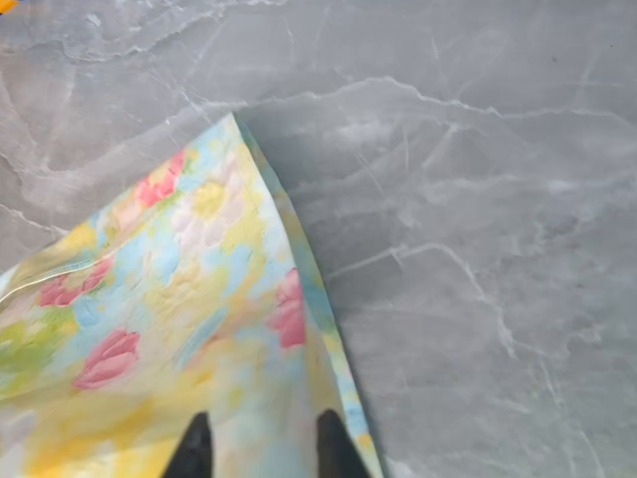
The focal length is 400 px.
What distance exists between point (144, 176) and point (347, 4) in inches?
7.40

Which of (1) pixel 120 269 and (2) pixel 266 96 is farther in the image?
(2) pixel 266 96

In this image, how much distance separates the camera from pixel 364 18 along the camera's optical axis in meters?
0.274

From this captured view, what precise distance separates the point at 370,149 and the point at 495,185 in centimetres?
7.0

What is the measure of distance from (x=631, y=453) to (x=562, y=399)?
0.090 ft

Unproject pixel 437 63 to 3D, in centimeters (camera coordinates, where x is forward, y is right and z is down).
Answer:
(25.3, 7.2, -10.2)

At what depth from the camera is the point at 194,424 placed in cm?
8.9

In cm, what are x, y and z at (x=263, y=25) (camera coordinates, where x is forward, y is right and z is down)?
(29.4, -4.2, -15.3)

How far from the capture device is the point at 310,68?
0.275m

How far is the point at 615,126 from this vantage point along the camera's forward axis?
8.77 inches

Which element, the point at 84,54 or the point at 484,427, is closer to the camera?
the point at 484,427

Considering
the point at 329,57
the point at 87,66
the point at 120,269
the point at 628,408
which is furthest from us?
the point at 87,66

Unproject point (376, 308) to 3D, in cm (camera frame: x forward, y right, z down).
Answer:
(22.8, 2.9, 3.4)

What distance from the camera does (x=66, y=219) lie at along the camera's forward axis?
0.966 feet

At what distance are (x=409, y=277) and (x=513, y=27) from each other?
0.503ft

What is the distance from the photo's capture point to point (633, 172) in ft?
0.710

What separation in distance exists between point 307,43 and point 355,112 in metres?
0.067

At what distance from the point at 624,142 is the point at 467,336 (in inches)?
4.73

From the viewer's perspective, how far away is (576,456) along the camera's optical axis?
0.196m

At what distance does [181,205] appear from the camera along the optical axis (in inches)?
9.81

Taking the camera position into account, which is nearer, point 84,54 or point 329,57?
point 329,57

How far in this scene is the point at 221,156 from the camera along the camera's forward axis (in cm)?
25.0

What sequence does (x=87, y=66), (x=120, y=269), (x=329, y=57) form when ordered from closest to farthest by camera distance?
(x=120, y=269) → (x=329, y=57) → (x=87, y=66)
